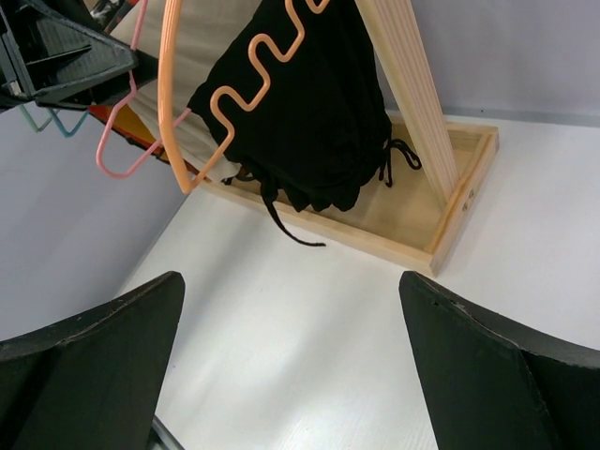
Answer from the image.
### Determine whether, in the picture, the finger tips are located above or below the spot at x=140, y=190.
below

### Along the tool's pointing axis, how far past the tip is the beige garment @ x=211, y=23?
41.3 centimetres

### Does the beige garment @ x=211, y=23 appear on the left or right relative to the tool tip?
left

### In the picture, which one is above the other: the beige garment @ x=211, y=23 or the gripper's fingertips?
the beige garment @ x=211, y=23

